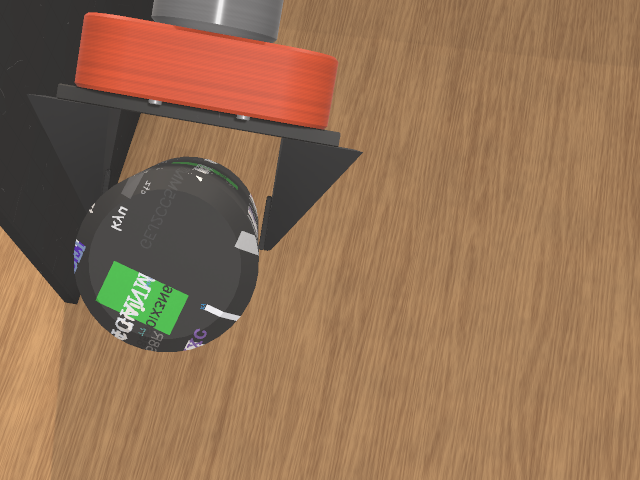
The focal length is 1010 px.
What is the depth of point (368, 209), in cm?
153.1
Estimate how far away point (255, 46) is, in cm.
37.9
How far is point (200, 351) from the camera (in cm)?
145.6
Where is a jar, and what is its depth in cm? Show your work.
Location: (170, 255)
Edge pixels: (74, 254), (258, 254)
Size in pixels = 258 - 74 = 184 px
True size: about 6.2 cm
Depth = focal length * true size / size in pixels = 1010 * 6.2 / 184 = 34.0 cm
